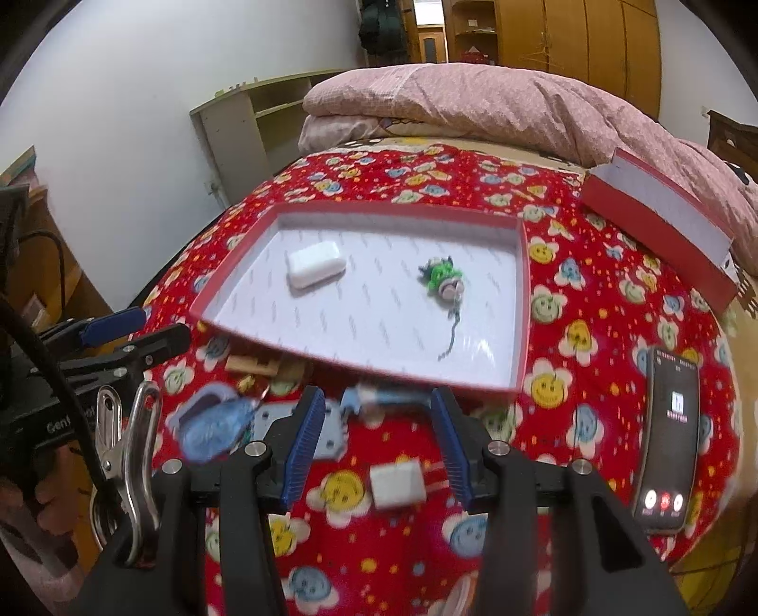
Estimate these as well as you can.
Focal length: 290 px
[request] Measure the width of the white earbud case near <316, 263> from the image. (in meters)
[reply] That'd be about 0.052 m.
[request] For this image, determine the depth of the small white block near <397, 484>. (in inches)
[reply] I'd say 5.5 in.
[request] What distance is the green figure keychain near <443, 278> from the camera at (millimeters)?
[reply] The depth is 227 mm.
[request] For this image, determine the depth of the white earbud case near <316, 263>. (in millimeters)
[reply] 258 mm.
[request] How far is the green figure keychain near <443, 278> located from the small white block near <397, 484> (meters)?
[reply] I'd say 0.155 m.
